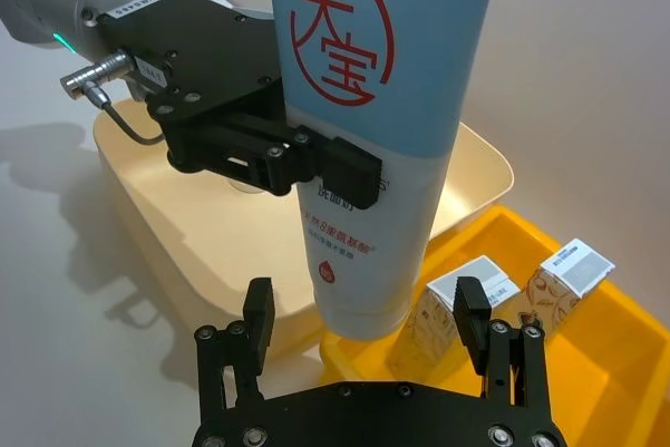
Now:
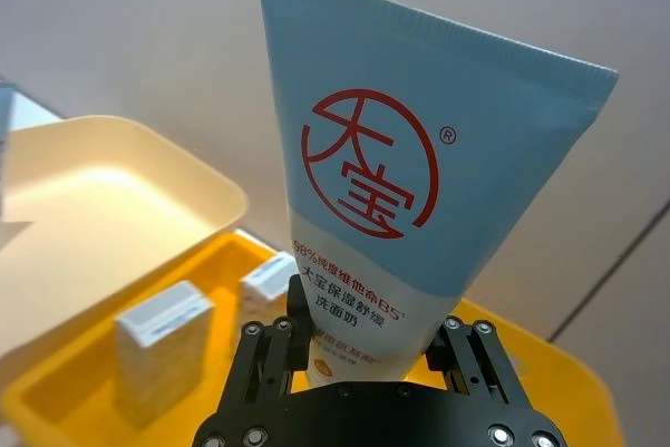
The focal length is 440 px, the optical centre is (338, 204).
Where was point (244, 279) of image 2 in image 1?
[543, 265]
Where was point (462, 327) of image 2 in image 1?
on the gripper
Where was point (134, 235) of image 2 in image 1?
hidden
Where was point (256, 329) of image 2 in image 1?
on the gripper
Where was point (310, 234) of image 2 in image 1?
moved
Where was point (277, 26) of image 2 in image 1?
moved
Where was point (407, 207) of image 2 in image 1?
moved
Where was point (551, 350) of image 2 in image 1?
out of view
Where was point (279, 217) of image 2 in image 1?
[536, 195]
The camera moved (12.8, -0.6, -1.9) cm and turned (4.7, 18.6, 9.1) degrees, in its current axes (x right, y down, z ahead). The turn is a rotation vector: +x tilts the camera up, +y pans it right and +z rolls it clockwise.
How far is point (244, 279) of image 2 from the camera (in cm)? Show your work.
Match in image 1: (543, 265)
Lens distortion: small
Corrected for the turn = (543, 265) rotated by (-4.7, -18.6, -9.1) degrees = (398, 275)
Parallax in x = 398 - 244 = 154 px
Pixels from centre = 398 - 338 = 60 px
Depth = (focal length * move right - pixels from centre * move ahead) / parallax = (440 * 12.8 - 60 * (-1.9)) / 154 = (5632 - (-114)) / 154 = 5746 / 154 = 37.3 cm
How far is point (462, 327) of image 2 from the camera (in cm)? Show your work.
Match in image 1: it moves with the camera, so can't triangulate
Depth by eye ~ 14.8 cm
